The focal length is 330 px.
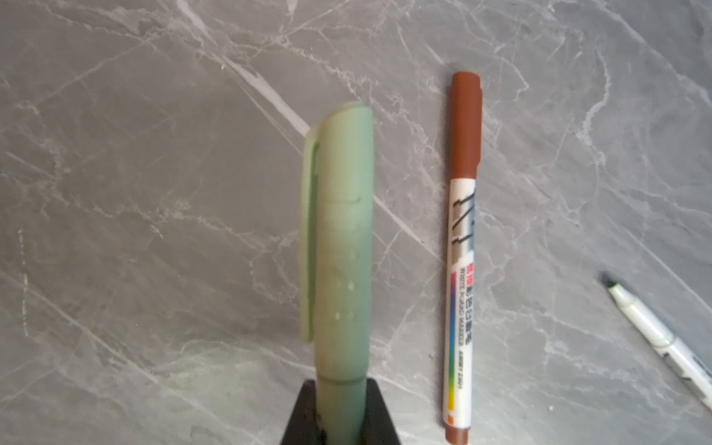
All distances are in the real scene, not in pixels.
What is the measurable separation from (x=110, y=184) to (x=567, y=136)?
200mm

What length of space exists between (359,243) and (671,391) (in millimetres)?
172

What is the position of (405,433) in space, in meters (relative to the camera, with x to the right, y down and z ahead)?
(0.020, 0.082, 0.143)

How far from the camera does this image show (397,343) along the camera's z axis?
14.3 centimetres

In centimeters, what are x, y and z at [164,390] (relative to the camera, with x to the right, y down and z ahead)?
(-7.8, 6.4, 13.4)

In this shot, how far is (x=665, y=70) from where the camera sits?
158 millimetres

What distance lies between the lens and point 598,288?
152 millimetres

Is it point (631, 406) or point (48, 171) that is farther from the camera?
point (631, 406)

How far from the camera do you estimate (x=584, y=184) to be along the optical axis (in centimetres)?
15.3

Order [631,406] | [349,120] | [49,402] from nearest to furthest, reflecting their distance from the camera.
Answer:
[349,120]
[49,402]
[631,406]

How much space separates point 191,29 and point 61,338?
132mm

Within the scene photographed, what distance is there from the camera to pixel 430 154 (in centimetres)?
14.6

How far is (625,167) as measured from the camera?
0.15 meters

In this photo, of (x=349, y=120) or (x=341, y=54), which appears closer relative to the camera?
(x=349, y=120)

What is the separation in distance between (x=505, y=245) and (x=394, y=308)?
5.5cm

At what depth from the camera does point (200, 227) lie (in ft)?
0.45

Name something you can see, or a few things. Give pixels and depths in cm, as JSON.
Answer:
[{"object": "counter", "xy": [83, 73], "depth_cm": 13.3}]

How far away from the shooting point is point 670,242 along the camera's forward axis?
6.13 inches
